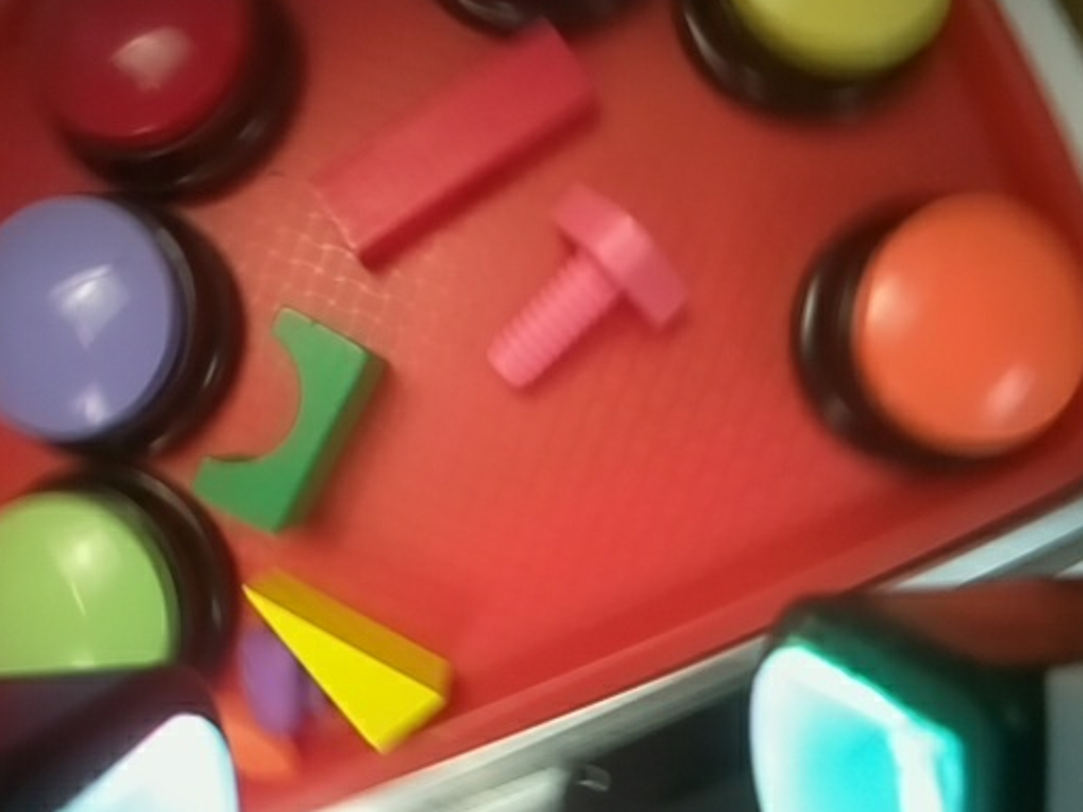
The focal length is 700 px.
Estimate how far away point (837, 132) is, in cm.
22.9
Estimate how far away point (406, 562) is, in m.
0.231
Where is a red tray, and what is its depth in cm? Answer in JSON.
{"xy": [574, 536], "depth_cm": 23.0}
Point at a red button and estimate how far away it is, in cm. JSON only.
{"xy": [145, 22], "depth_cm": 20.2}
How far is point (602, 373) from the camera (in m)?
0.230
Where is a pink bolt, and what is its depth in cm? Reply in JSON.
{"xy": [616, 264], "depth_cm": 19.5}
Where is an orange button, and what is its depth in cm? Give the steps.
Pixel: (971, 317)
Opposite edges: (886, 239), (1060, 414)
Apparent size = sqrt((1060 - 886)^2 + (414 - 239)^2) = 247 px
Actual size ≈ 7.2 cm
Distance from the camera = focal length * actual size / apparent size = 700 * 7.2 / 247 = 20.4 cm
